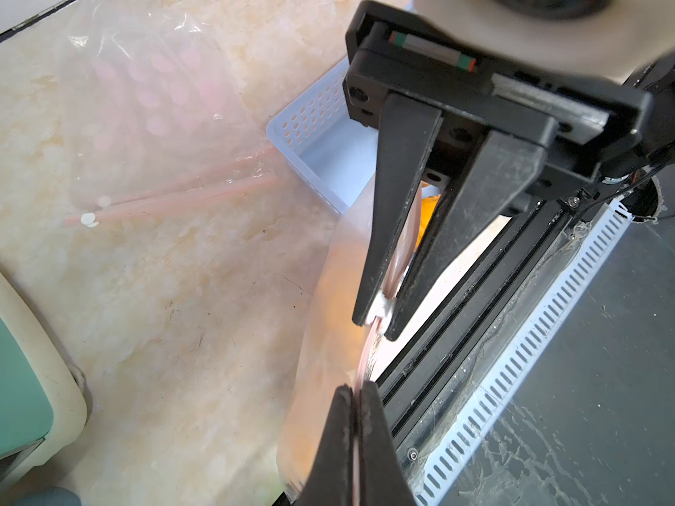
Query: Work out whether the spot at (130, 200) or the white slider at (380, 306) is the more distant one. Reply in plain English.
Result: Of the spot at (130, 200) and the white slider at (380, 306), the one sitting further away is the spot at (130, 200).
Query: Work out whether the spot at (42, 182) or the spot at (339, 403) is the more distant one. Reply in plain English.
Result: Of the spot at (42, 182) and the spot at (339, 403), the one sitting further away is the spot at (42, 182).
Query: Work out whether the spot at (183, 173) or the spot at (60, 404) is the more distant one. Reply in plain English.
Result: Of the spot at (183, 173) and the spot at (60, 404), the one sitting further away is the spot at (183, 173).
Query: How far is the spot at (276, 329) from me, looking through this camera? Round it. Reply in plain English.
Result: Looking through the camera, the spot at (276, 329) is about 36 cm away.
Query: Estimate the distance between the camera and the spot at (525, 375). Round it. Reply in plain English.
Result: From the lens, the spot at (525, 375) is about 35 cm away.
